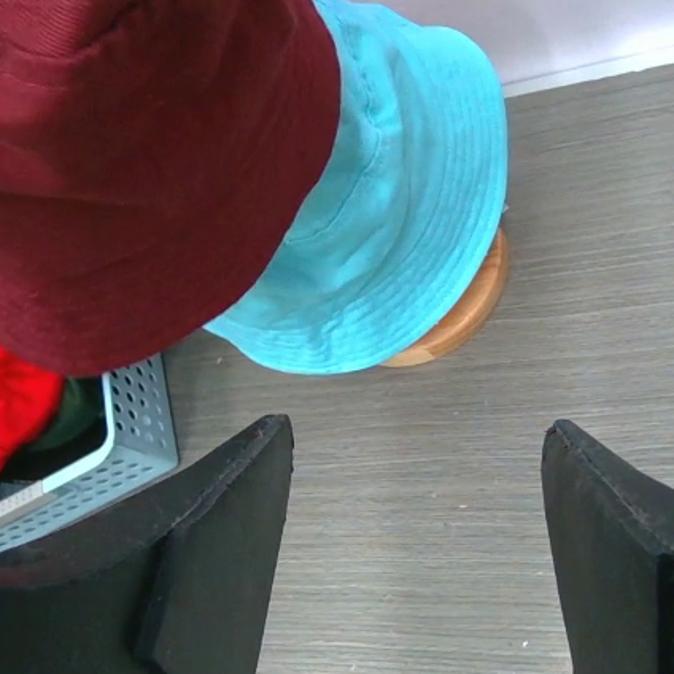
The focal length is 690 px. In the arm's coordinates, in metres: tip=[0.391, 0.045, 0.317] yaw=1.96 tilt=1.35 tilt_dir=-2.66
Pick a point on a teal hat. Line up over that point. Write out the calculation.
Teal hat: at (366, 278)
Going straight down, the gripper lands at: (599, 591)
Offset right in the picture ~ -0.089 m
Offset up in the picture ~ 0.150 m
Picture right, in the arm's axes = (cos(yaw), sin(yaw)) = (cos(1.96), sin(1.96)) = (-0.379, 0.925)
Picture up, in the arm's axes = (-sin(yaw), cos(yaw)) = (-0.925, -0.379)
Move = offset right * picture right + offset up * picture up = -0.089 * (-0.379, 0.925) + 0.150 * (-0.925, -0.379) = (-0.105, -0.139) m
New position = tip + move = (0.391, 0.045) + (-0.105, -0.139) = (0.286, -0.094) m
Length of the move = sqrt((-0.105)**2 + (-0.139)**2) = 0.174 m
Lined up before moving (within 0.02 m)? 0.174 >= 0.02, so no
